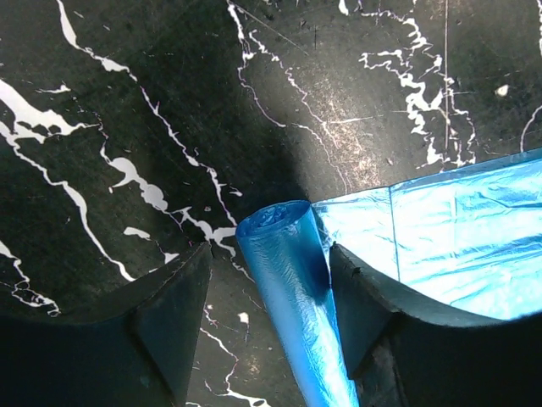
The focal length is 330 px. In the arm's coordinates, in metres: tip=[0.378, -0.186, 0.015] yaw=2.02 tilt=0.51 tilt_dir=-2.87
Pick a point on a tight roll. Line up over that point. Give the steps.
Tight roll: at (277, 237)
Spot straight below the gripper: (267, 249)
Offset right in the picture: about 0.002 m
Offset up in the picture: about 0.017 m
Picture right, in the arm's axes = (cos(yaw), sin(yaw)) = (cos(2.02), sin(2.02)) = (-0.434, 0.901)
Picture up, in the arm's axes = (-sin(yaw), cos(yaw)) = (-0.901, -0.434)
Move = offset right * picture right + offset up * picture up = 0.002 * (-0.434, 0.901) + 0.017 * (-0.901, -0.434) = (-0.016, -0.006) m
New position = tip + move = (0.378, -0.186) + (-0.016, -0.006) = (0.362, -0.192) m
Distance to move = sqrt((-0.016)^2 + (-0.006)^2) = 0.017 m
Lined up already (within 0.02 m)? 0.017 < 0.02, so yes
